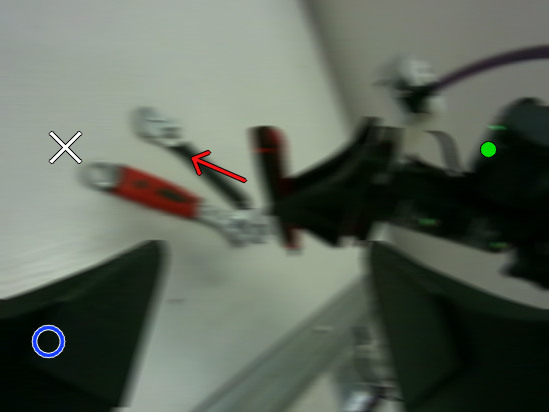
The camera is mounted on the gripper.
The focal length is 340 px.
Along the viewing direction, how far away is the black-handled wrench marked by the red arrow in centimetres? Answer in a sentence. Along the camera's viewing axis, the black-handled wrench marked by the red arrow is 44.0 centimetres out.
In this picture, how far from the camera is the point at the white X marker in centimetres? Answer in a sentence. Looking through the camera, the point at the white X marker is about 33.8 centimetres away.
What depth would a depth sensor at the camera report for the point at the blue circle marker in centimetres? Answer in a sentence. Seen from the camera, the point at the blue circle marker lies at a depth of 7.5 centimetres.
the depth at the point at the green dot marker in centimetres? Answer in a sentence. Seen from the camera, the point at the green dot marker lies at a depth of 23.0 centimetres.
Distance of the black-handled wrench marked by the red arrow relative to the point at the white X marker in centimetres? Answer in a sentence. The distance from the point at the white X marker to the black-handled wrench marked by the red arrow is 14.7 centimetres.
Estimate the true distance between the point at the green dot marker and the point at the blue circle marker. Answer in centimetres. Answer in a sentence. Measured in 3D, the distance from the point at the green dot marker to the point at the blue circle marker is 26.2 centimetres.
